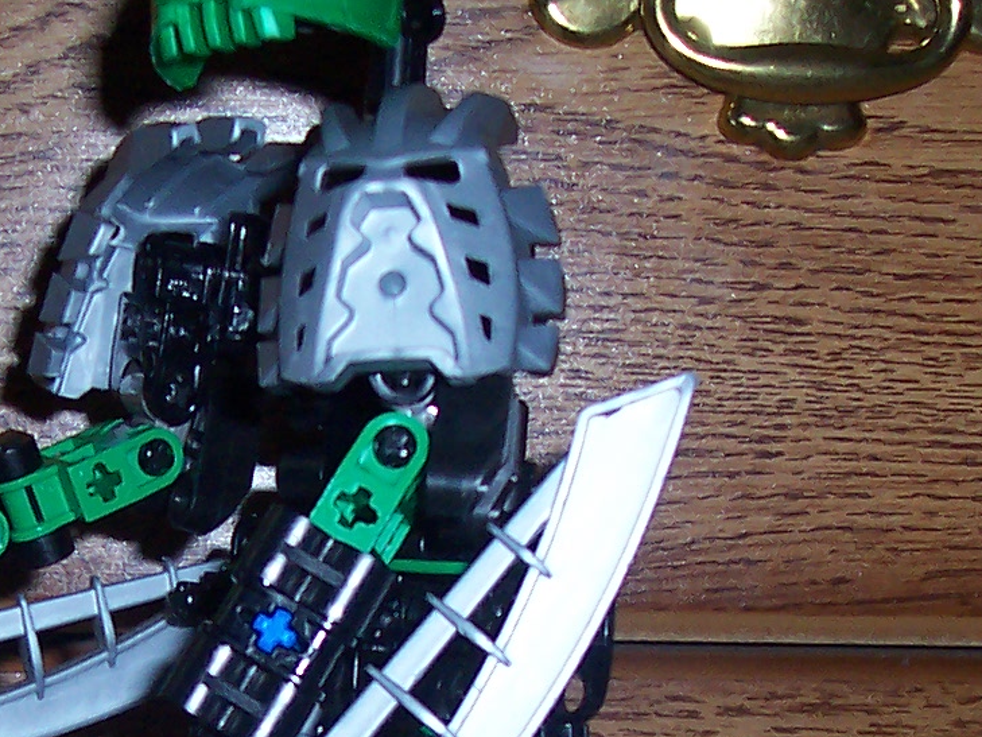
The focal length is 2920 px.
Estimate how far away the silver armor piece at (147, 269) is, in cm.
37.9
